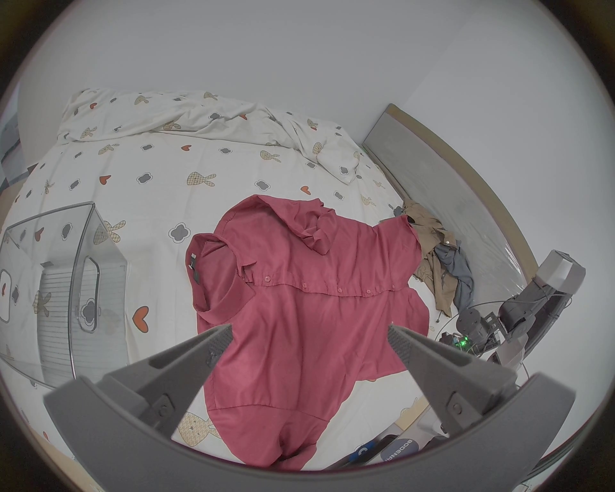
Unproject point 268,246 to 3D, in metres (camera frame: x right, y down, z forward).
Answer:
(-0.083, -0.002, 0.348)

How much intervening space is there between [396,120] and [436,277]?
1.042m

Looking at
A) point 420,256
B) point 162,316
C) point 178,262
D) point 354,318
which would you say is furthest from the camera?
point 420,256

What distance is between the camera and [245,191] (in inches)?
16.84

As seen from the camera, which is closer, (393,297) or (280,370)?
(280,370)

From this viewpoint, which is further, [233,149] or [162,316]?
[233,149]

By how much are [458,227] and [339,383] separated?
852mm

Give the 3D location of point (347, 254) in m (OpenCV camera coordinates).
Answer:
(0.109, 0.020, 0.442)

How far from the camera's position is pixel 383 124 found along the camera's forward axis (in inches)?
38.27

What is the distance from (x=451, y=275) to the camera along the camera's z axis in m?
0.584

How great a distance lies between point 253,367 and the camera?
21.9 cm

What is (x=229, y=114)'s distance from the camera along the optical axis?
51.6cm

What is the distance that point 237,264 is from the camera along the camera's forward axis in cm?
28.2

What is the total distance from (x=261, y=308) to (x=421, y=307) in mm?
455

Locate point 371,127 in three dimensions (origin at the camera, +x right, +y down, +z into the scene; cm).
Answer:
(49.7, -92.9, 106.7)

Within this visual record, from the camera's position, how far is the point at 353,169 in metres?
0.687

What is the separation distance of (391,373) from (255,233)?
429mm

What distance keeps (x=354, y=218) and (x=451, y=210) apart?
581 millimetres

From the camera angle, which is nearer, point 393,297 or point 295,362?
point 295,362

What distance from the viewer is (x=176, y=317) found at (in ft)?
0.710

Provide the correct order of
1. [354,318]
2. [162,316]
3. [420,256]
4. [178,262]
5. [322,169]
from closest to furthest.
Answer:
[162,316]
[178,262]
[354,318]
[420,256]
[322,169]

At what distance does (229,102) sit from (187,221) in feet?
2.369

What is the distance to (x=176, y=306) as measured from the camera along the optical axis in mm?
225
